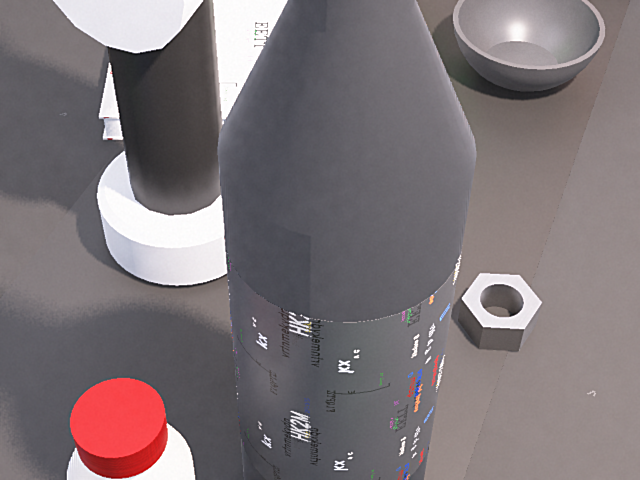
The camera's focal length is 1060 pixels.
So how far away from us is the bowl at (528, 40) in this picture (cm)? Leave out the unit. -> 64.6
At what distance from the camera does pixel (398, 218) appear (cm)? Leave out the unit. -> 28.7
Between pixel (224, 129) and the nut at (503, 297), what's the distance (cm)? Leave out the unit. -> 23.5
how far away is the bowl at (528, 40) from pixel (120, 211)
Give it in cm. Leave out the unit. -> 28.4
